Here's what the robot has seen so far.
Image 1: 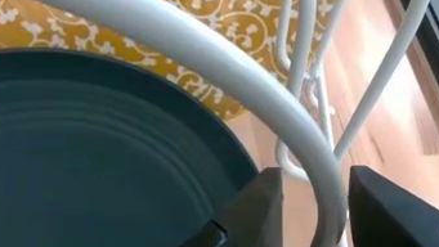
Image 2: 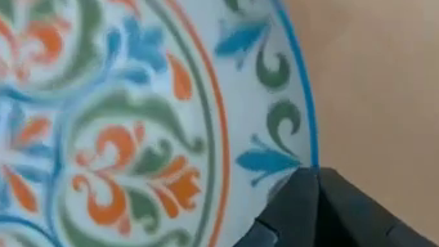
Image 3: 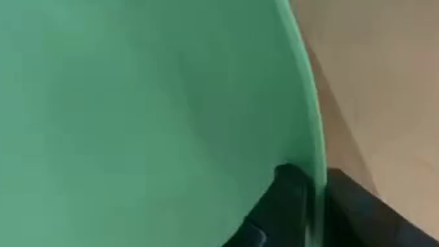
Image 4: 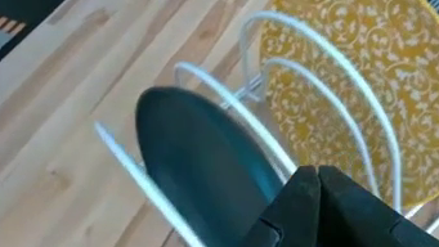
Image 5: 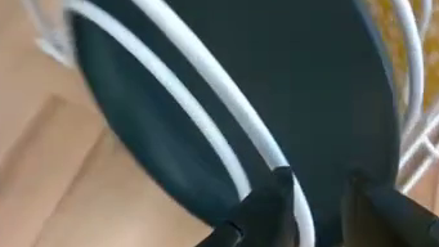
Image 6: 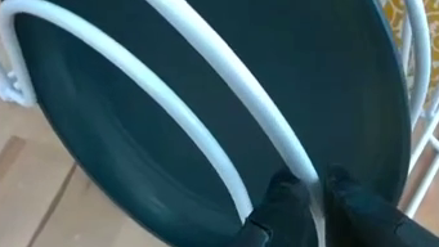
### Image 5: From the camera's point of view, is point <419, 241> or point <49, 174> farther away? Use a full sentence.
Between point <49, 174> and point <419, 241>, the object deeper in the scene is point <49, 174>.

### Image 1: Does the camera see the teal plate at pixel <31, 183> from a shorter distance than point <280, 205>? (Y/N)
N

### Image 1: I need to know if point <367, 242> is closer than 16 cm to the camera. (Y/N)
Y

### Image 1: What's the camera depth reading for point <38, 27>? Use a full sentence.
The camera is separated from point <38, 27> by 22.1 cm.

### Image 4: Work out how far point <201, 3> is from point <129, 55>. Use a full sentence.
The distance of point <201, 3> from point <129, 55> is about 12.8 cm.

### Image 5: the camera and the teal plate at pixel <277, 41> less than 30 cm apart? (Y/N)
Y

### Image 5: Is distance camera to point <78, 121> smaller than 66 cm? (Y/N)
Y

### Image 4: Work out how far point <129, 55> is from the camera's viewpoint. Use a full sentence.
Point <129, 55> appears at a camera distance of 57.7 cm.

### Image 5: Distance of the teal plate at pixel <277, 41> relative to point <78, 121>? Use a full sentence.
The teal plate at pixel <277, 41> lies at a distance from point <78, 121> of about 18.0 cm.

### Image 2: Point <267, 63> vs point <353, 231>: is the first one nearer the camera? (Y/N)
N

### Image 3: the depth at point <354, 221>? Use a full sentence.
Point <354, 221> lies at roughly 7.3 cm from the camera.

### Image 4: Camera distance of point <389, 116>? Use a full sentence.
Point <389, 116> sits 29.6 cm from the camera.

